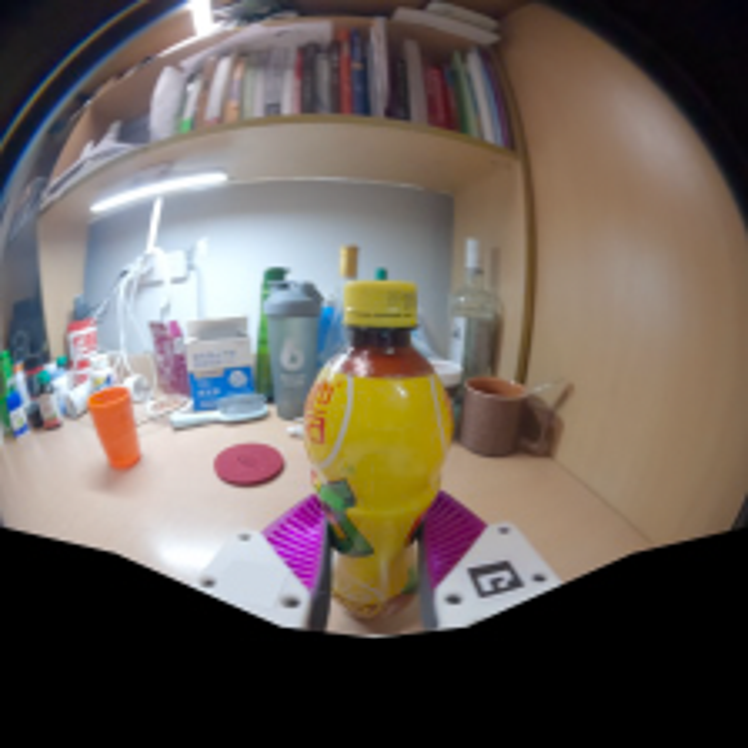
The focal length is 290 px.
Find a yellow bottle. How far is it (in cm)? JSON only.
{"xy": [379, 445], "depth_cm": 8.2}
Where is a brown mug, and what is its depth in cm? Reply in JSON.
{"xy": [499, 415], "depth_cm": 36.1}
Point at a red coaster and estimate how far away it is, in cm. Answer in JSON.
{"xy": [248, 465], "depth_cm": 31.9}
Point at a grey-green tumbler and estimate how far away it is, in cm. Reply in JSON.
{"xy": [292, 345], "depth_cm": 42.6}
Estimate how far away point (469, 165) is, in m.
0.403
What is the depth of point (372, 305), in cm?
8.8
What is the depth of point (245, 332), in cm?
48.6
